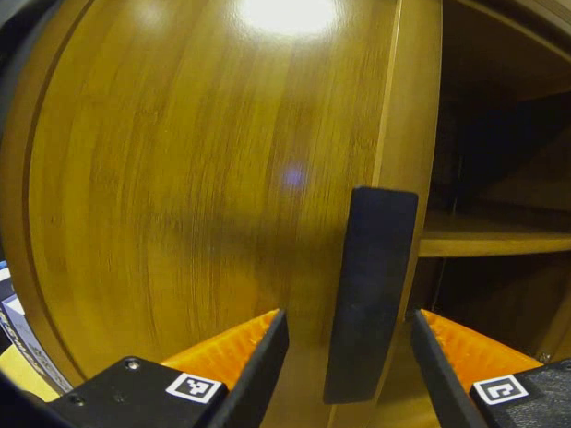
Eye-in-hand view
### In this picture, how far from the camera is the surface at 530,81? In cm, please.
About 22.2 centimeters

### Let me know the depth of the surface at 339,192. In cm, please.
About 14.3 centimeters

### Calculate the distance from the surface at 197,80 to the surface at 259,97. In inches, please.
About 1.3 inches

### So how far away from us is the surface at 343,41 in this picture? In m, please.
About 0.129 meters

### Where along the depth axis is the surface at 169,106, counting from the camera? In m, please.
About 0.129 meters

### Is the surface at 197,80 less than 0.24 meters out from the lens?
Yep

